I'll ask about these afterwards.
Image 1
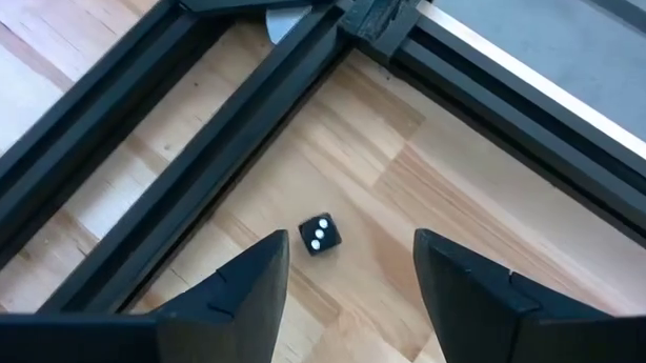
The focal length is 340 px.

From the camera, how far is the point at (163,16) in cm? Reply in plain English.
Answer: It's about 14.7 cm away.
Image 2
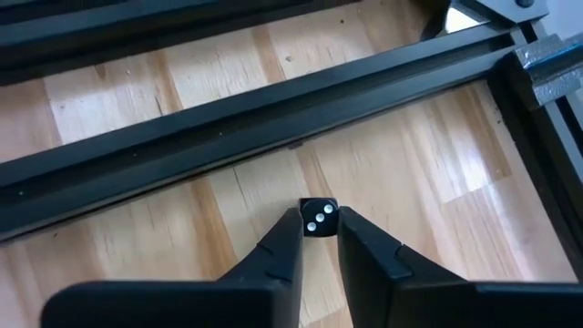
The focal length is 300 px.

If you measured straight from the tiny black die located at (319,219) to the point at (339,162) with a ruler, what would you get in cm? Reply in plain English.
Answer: That's roughly 3.2 cm.
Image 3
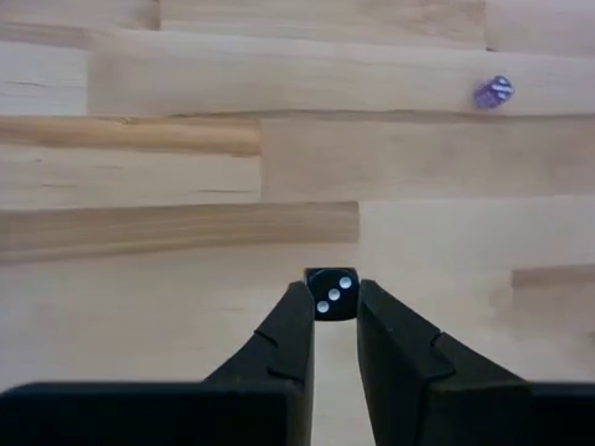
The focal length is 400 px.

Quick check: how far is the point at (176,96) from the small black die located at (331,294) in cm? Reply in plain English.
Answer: approx 14.8 cm
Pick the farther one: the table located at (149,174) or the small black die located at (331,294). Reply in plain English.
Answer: The table is the farther one.
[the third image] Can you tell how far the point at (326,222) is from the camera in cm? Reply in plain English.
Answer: About 21.7 cm from the camera.
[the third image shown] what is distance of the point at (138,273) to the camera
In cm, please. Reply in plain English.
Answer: About 19.7 cm.
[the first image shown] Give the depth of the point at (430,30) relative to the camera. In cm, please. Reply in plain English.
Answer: It's roughly 14.1 cm from the lens.
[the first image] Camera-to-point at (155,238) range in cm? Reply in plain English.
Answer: Around 12.7 cm.
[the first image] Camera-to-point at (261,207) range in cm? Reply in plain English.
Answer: About 14.8 cm from the camera.
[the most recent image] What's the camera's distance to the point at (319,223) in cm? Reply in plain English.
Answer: Depth: 21.6 cm.
